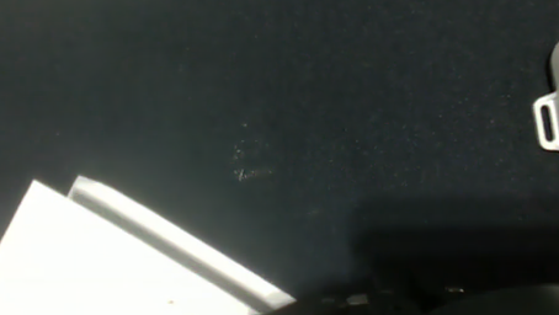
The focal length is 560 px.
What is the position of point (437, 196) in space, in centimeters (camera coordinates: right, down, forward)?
(6.9, 1.7, 24.1)

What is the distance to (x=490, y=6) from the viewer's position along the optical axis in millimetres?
245

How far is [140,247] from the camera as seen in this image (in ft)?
0.71

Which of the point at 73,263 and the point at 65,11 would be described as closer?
the point at 73,263

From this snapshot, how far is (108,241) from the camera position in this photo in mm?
217

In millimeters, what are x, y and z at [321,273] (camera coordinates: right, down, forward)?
(19, 51, 242)

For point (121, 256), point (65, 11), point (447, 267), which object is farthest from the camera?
point (65, 11)

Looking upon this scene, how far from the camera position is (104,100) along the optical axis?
255 millimetres

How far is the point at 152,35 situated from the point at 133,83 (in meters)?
0.02

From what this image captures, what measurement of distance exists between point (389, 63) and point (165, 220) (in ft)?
0.40

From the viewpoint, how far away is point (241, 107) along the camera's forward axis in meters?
0.25

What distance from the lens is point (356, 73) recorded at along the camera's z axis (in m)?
0.25

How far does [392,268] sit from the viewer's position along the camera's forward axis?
0.24m

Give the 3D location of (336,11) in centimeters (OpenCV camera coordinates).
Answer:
(2.6, -6.6, 25.0)

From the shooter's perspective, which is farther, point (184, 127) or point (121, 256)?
point (184, 127)

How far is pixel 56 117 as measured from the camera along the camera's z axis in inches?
10.08

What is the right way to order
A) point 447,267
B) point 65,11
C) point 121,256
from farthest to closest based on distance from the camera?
point 65,11 > point 447,267 > point 121,256

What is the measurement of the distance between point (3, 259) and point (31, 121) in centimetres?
6.7

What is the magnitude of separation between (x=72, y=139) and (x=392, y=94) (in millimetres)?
144

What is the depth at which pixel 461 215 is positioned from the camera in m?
0.24

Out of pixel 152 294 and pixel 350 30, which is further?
pixel 350 30
